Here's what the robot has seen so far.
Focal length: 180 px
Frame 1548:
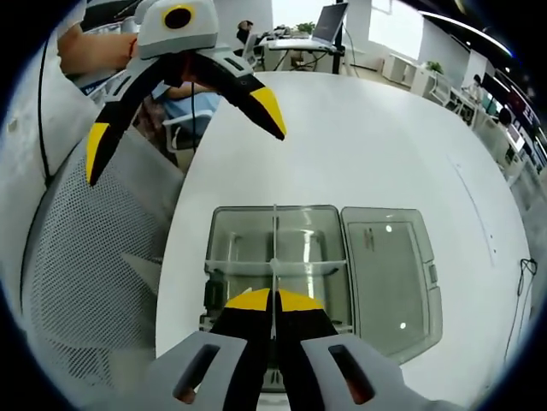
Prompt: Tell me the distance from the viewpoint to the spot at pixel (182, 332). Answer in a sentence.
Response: The camera depth at the spot at pixel (182, 332) is 14.1 centimetres.

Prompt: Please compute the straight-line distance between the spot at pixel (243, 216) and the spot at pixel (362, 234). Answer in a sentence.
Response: The Euclidean distance from the spot at pixel (243, 216) to the spot at pixel (362, 234) measures 11.8 centimetres.

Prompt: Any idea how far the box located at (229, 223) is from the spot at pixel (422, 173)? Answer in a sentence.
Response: The distance from the box located at (229, 223) to the spot at pixel (422, 173) is 33.5 centimetres.

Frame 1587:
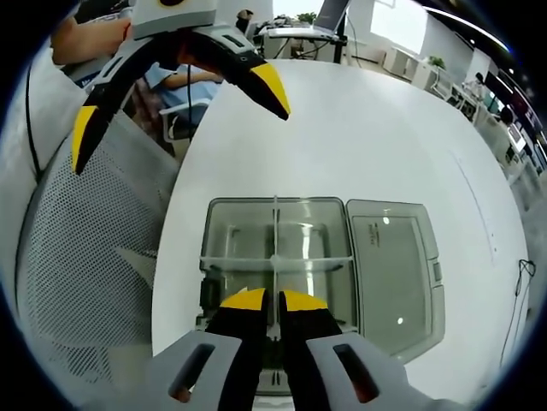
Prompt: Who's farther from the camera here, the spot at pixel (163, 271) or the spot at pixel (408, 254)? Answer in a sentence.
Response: Of the pair the spot at pixel (163, 271) and the spot at pixel (408, 254), the one farther out is the spot at pixel (163, 271).

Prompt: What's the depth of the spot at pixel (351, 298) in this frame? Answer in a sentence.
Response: From where the picture was taken, the spot at pixel (351, 298) is about 12.0 centimetres away.

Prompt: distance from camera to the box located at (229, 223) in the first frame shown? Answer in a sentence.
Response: Measured from the camera, the box located at (229, 223) in the first frame shown is 17.4 centimetres away.

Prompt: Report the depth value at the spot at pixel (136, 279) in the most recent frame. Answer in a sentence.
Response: The depth of the spot at pixel (136, 279) in the most recent frame is 15.8 centimetres.

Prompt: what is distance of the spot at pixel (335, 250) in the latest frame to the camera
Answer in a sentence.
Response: The distance from the camera to the spot at pixel (335, 250) in the latest frame is 15.9 centimetres.

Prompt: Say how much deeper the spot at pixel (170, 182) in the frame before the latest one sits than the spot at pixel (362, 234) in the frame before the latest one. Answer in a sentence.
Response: The front-to-back separation from the spot at pixel (362, 234) in the frame before the latest one back to the spot at pixel (170, 182) in the frame before the latest one is 7.3 centimetres.

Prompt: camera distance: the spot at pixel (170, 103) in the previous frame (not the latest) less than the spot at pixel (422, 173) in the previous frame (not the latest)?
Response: No

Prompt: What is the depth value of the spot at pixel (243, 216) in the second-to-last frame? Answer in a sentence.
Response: The range from the camera to the spot at pixel (243, 216) in the second-to-last frame is 17.0 centimetres.

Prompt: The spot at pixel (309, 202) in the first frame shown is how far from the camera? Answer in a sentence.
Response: The camera sees the spot at pixel (309, 202) in the first frame shown at a depth of 22.0 centimetres.

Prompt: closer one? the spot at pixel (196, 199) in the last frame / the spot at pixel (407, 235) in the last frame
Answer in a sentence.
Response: Between the spot at pixel (196, 199) in the last frame and the spot at pixel (407, 235) in the last frame, the lens is nearest to the spot at pixel (407, 235) in the last frame.

